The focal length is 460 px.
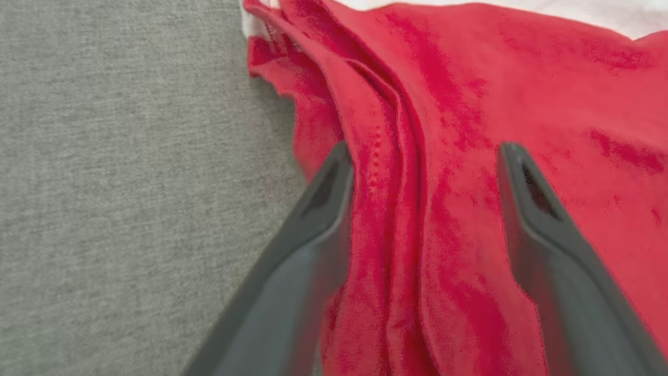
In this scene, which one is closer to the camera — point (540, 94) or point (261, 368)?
point (261, 368)

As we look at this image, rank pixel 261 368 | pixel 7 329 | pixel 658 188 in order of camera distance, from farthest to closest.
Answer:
pixel 658 188
pixel 7 329
pixel 261 368

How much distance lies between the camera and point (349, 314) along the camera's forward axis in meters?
0.113

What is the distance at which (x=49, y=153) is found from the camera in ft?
0.447

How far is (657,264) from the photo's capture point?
130mm

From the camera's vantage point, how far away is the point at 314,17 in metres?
0.154

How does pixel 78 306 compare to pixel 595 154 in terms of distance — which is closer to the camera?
pixel 78 306

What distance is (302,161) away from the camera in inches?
5.48

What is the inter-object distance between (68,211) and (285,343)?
0.087 m

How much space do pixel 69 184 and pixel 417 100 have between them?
9.8cm

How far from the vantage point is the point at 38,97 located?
14.3 centimetres

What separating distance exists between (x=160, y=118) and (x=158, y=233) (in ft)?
0.119

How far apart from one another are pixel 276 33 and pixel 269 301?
0.337 ft

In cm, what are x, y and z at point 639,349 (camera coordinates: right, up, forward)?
(4.1, -2.2, 5.9)

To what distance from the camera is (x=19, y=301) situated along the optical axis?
0.120 metres

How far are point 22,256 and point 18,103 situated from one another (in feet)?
0.152

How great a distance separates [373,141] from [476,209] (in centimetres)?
3.5

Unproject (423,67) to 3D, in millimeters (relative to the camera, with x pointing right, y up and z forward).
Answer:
(30, 40, 148)

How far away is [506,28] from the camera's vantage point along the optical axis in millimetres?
161

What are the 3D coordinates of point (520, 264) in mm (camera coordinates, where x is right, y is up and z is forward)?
(35, -15, 84)

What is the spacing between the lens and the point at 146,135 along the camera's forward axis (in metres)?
0.142

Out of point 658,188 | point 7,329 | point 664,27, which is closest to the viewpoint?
point 7,329

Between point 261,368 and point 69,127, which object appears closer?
point 261,368
